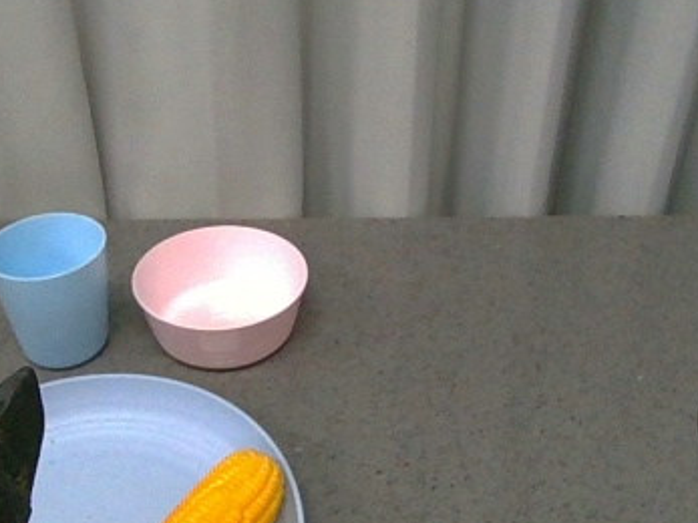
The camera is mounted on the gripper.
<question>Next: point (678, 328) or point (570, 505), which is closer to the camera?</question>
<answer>point (570, 505)</answer>
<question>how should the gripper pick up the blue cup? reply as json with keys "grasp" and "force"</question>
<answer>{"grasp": "pinch the rim or close around the sides, keeping it upright", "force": "gentle"}</answer>
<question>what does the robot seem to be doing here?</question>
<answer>moving toy food between dishes, probably</answer>
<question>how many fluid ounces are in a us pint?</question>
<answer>16 fluid ounces</answer>
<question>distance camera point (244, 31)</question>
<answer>about 0.607 metres</answer>
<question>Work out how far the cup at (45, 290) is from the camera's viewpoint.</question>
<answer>about 0.489 metres</answer>
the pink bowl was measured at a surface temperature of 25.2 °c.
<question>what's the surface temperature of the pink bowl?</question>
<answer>the pink bowl's surface temperature is 25.2 °c.</answer>
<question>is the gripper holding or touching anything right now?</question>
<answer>it doesn't look like it's holding anything, though only a bit of the gripper is in view at the left edge.</answer>
